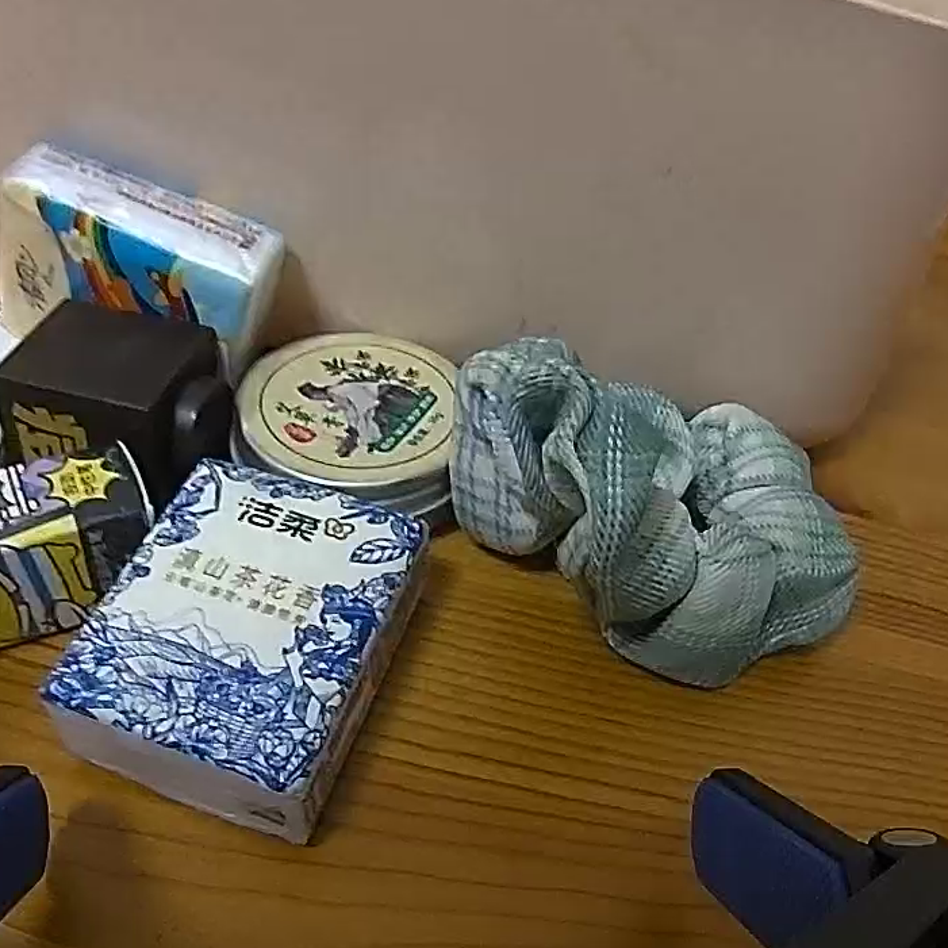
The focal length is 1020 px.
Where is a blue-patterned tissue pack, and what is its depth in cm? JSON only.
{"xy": [223, 676], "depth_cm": 16.1}
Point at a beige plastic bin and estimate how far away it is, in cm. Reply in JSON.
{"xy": [659, 121], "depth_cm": 17.8}
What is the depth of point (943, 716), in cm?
18.9
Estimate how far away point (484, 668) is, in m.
0.194
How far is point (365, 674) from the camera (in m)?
0.173
